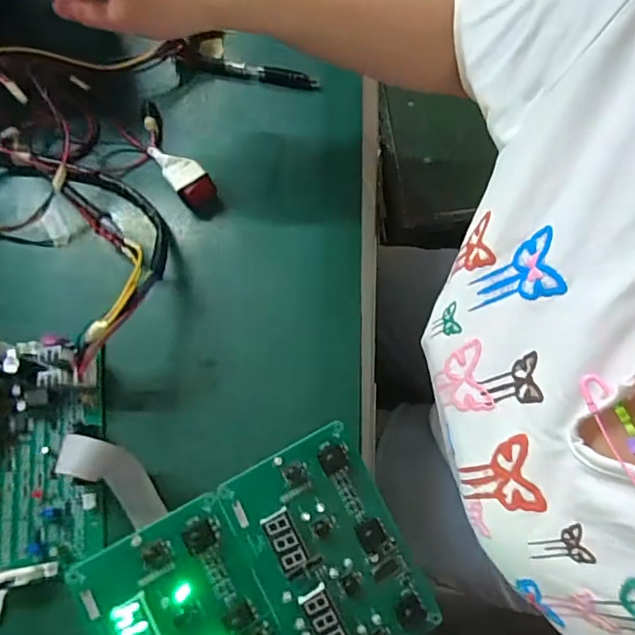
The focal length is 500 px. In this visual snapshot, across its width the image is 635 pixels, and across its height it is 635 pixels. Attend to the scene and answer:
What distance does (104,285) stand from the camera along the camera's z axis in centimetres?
63.7

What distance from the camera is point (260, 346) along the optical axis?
44.5cm

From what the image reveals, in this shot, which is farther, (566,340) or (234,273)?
(234,273)

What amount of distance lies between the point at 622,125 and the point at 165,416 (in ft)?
1.23

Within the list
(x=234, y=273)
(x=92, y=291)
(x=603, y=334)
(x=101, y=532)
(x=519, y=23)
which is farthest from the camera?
(x=92, y=291)

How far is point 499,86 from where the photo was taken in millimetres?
321

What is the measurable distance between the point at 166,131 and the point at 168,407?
0.26 m

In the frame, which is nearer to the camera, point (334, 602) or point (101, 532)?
point (334, 602)

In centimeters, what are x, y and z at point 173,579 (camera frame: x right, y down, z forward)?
(-9.1, 17.4, 35.7)

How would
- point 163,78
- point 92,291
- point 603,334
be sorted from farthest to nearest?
1. point 92,291
2. point 163,78
3. point 603,334

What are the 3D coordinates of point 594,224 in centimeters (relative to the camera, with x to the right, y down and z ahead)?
(14.0, -4.7, 23.1)

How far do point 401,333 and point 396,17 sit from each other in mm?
407

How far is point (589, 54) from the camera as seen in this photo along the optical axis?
0.23 meters

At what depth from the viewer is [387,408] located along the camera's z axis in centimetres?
66.0

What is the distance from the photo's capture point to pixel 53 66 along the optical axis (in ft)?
1.64

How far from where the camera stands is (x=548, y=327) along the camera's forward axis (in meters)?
0.26

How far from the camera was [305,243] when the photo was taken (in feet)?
1.53

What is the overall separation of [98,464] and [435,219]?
595mm

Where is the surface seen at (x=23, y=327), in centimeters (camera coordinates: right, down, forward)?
(-31.3, 0.9, 60.6)

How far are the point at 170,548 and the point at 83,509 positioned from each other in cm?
9.1

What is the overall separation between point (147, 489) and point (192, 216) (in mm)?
233

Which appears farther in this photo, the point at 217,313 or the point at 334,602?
the point at 217,313

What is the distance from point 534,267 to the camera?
0.26 metres
